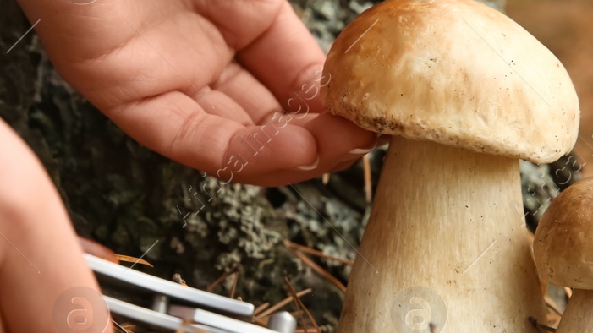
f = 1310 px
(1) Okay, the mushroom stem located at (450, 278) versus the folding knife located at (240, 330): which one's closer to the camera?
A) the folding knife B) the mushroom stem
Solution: A)
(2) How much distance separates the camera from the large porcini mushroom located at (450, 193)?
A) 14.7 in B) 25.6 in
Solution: A)
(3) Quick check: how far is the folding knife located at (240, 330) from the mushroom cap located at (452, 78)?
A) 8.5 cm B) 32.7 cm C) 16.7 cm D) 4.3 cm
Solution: A)
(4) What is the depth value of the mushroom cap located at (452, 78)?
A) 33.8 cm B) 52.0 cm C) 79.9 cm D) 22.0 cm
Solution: A)
